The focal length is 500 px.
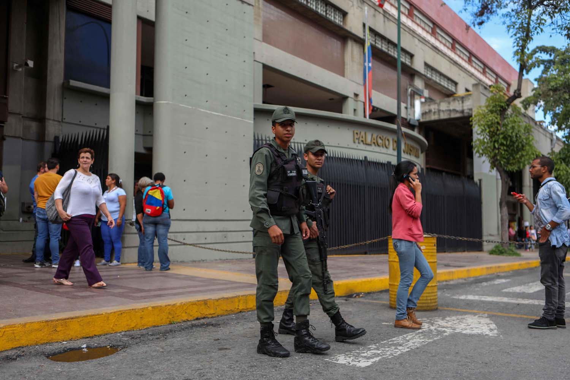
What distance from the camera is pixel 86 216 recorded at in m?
6.49

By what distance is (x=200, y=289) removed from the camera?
6848mm

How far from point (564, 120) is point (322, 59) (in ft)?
39.5

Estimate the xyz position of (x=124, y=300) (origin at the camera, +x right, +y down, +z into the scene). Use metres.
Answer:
(-1.86, 1.28, 5.75)

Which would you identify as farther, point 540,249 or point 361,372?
point 540,249

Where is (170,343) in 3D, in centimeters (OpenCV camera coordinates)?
(-106, 143, 462)

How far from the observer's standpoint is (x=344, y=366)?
149 inches

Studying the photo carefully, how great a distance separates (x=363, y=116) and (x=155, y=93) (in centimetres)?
1251

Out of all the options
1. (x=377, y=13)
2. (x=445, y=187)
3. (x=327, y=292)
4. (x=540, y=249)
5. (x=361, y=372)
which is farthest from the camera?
(x=377, y=13)

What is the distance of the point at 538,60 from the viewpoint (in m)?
18.5

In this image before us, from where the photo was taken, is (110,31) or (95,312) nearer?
(95,312)

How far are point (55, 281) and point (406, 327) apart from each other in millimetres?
4687

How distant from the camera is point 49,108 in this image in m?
12.2

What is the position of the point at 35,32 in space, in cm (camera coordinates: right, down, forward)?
(-632, -400, 1260)

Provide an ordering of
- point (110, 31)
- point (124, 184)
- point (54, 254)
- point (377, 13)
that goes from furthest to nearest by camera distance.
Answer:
point (377, 13)
point (110, 31)
point (124, 184)
point (54, 254)

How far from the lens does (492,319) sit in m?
5.82

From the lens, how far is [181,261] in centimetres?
1110

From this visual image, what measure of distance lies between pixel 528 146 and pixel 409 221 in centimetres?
1539

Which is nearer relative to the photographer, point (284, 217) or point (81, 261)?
point (284, 217)

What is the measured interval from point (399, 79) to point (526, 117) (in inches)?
499

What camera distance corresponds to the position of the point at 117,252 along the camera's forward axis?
9711 millimetres

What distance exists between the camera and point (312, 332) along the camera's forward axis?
16.6ft

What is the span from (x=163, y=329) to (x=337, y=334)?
6.25 ft
